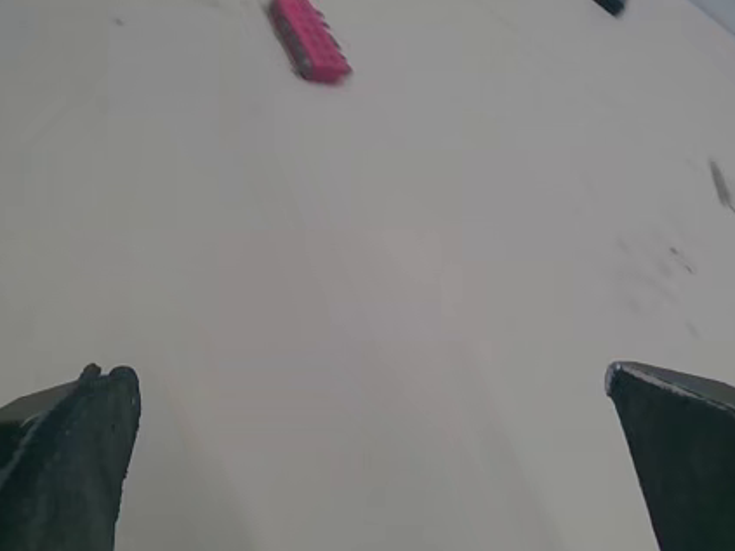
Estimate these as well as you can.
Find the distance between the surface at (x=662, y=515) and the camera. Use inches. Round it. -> About 3 in.
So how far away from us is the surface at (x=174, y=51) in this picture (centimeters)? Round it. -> I'd estimate 24 cm.
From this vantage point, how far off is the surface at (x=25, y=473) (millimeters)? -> About 62 mm.
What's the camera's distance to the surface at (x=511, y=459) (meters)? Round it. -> I'd say 0.19 m.
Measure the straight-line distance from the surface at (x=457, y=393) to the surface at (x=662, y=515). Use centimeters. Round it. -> That's roughly 11 cm.
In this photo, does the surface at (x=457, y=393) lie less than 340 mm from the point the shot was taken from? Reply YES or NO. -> YES.
